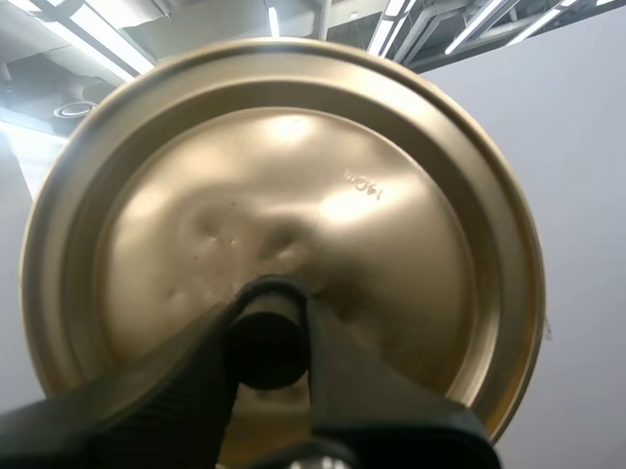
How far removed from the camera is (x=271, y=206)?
135mm

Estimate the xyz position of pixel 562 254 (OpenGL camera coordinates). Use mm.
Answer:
(269, -24, -418)

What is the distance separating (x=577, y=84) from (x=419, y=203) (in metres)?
0.380

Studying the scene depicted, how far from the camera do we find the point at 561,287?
42.1 centimetres

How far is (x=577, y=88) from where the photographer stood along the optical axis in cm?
39.7

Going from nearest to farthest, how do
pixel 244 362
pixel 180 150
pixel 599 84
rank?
pixel 244 362
pixel 180 150
pixel 599 84

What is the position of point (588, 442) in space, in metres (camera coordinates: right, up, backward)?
(0.314, -0.245, -0.442)

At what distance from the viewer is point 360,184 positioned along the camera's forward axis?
13.6cm

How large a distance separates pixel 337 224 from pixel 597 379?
0.466 meters

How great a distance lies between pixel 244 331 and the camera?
106 millimetres

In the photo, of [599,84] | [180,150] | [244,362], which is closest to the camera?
[244,362]

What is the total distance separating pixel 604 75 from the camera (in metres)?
0.397

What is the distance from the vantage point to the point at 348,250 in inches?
5.35

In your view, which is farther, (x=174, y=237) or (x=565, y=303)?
(x=565, y=303)

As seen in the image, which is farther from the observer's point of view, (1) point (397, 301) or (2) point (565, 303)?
(2) point (565, 303)

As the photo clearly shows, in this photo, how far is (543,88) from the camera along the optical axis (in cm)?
39.6

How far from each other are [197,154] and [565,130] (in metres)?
0.415

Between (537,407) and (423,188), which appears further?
(537,407)

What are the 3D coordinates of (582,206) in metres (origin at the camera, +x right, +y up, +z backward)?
(0.289, 0.029, -0.414)

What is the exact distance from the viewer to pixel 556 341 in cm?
42.7

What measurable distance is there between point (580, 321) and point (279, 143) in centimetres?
44.6

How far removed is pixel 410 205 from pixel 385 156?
0.064ft

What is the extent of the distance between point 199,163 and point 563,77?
42.0 cm
